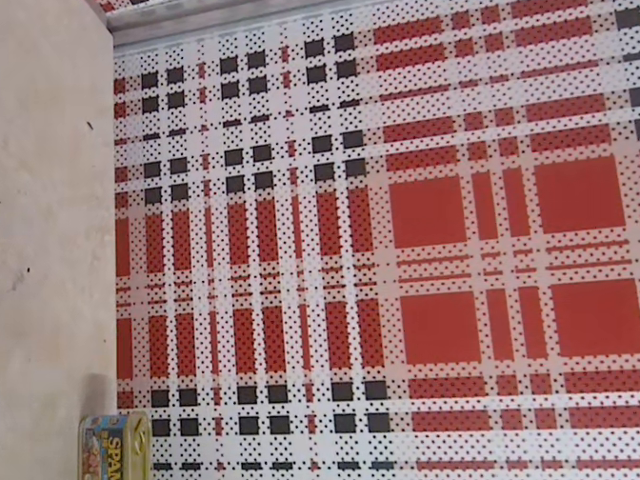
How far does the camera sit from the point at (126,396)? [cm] 70.8 cm
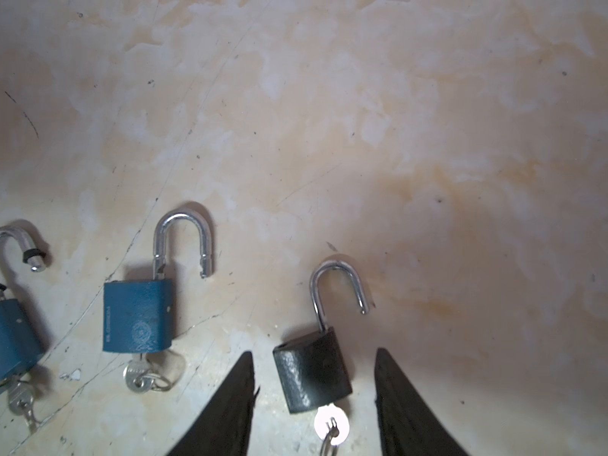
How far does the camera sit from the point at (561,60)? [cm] 11.8 cm
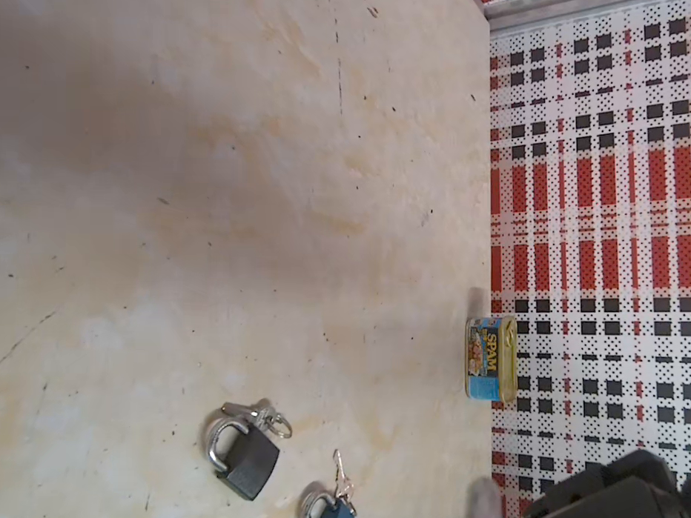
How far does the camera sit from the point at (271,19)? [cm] 36.8 cm
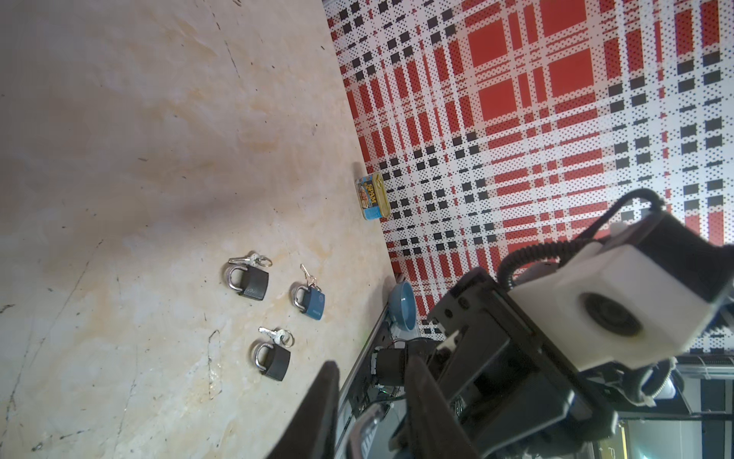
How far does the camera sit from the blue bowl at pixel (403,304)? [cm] 66.9 cm
